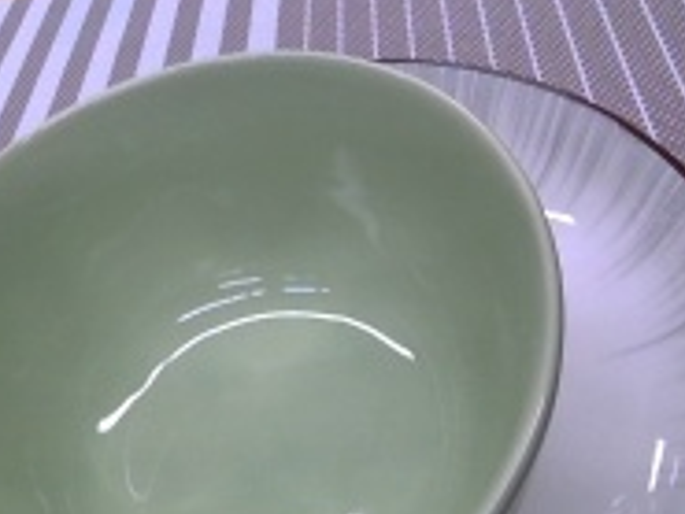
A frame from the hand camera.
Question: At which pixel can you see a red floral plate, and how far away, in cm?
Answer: No red floral plate visible.

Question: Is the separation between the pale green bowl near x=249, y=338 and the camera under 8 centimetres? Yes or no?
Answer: No.

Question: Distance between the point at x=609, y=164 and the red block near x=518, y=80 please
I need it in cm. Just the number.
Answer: Not in this picture.

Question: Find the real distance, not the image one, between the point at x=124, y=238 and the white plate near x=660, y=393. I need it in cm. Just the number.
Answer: 11.8

